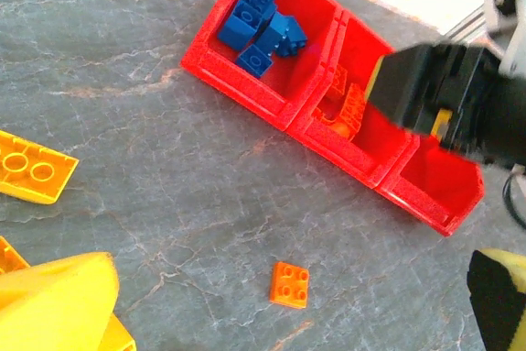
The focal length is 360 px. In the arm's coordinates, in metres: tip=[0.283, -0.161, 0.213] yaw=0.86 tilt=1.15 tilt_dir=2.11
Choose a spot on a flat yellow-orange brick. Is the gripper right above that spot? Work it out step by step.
Flat yellow-orange brick: pixel (29, 167)
Where the gripper would land: (127, 329)
Gap right in the image ≈ -0.081 m
Gap up in the image ≈ 0.090 m
Image right, in the arm's axes = (cos(yaw), sin(yaw)) = (cos(0.86), sin(0.86)) = (0.652, 0.758)
Image up, in the arm's axes = (-sin(yaw), cos(yaw)) = (-0.758, 0.652)
Move = gap right × image right + gap up × image up = -0.081 × (0.652, 0.758) + 0.090 × (-0.758, 0.652) = (-0.121, -0.003) m
New position = tip + move = (0.283, -0.161) + (-0.121, -0.003) = (0.162, -0.164) m
Distance to move = √((-0.121)² + (-0.003)²) = 0.121 m
Lined up (within 0.02 m)? 0.121 ≥ 0.02, so no
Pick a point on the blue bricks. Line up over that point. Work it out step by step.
Blue bricks: pixel (254, 27)
Where the gripper would land: (127, 329)
Gap right in the image ≈ 0.059 m
Gap up in the image ≈ 0.288 m
Image right, in the arm's axes = (cos(yaw), sin(yaw)) = (cos(0.86), sin(0.86)) = (0.652, 0.758)
Image up, in the arm's axes = (-sin(yaw), cos(yaw)) = (-0.758, 0.652)
Move = gap right × image right + gap up × image up = 0.059 × (0.652, 0.758) + 0.288 × (-0.758, 0.652) = (-0.180, 0.232) m
New position = tip + move = (0.283, -0.161) + (-0.180, 0.232) = (0.103, 0.071) m
Distance to move = √((-0.180)² + 0.232²) = 0.294 m
Lined up to begin with (within 0.02 m)? 0.294 ≥ 0.02, so no
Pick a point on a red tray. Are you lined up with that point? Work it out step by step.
Red tray: pixel (230, 84)
Where the gripper would land: (127, 329)
Gap right in the image ≈ 0.044 m
Gap up in the image ≈ 0.208 m
Image right, in the arm's axes = (cos(yaw), sin(yaw)) = (cos(0.86), sin(0.86)) = (0.652, 0.758)
Image up, in the arm's axes = (-sin(yaw), cos(yaw)) = (-0.758, 0.652)
Move = gap right × image right + gap up × image up = 0.044 × (0.652, 0.758) + 0.208 × (-0.758, 0.652) = (-0.129, 0.169) m
New position = tip + move = (0.283, -0.161) + (-0.129, 0.169) = (0.154, 0.008) m
Distance to move = √((-0.129)² + 0.169²) = 0.213 m
Lined up (within 0.02 m)? 0.213 ≥ 0.02, so no
